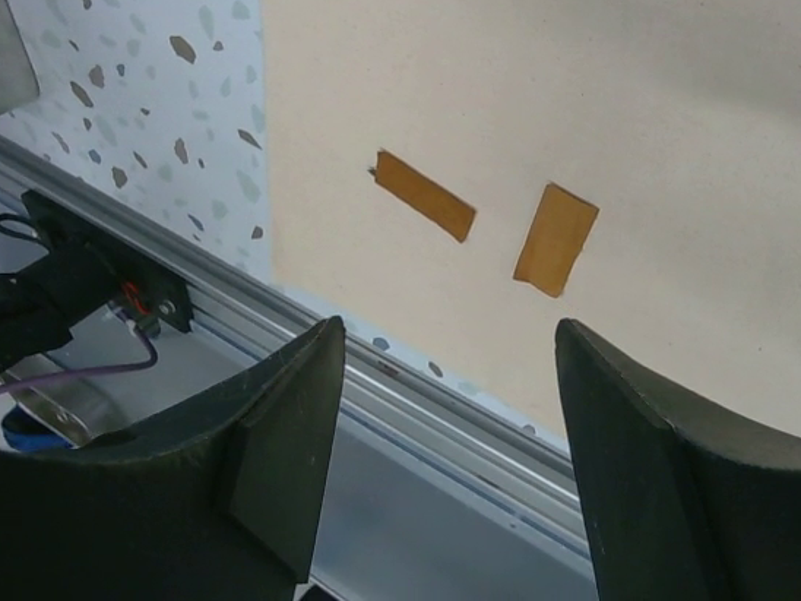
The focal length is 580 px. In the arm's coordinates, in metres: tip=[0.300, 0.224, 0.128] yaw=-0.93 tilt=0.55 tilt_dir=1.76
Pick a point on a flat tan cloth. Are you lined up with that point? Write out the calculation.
Flat tan cloth: pixel (677, 60)
Spot straight below the gripper: (589, 154)
Error right in the picture ≈ 0.025 m
Error up in the picture ≈ 0.042 m
Picture right, in the arm's axes = (cos(yaw), sin(yaw)) = (cos(-0.93), sin(-0.93)) = (0.598, -0.802)
Picture up, in the arm's axes = (-sin(yaw), cos(yaw)) = (0.802, 0.598)
Move = error right × picture right + error up × picture up = 0.025 × (0.598, -0.802) + 0.042 × (0.802, 0.598) = (0.049, 0.005) m
Target = tip + move = (0.300, 0.224) + (0.049, 0.005) = (0.349, 0.229) m
Distance to move = √(0.049² + 0.005²) = 0.049 m
Lined up (within 0.02 m)? 0.049 ≥ 0.02, so no
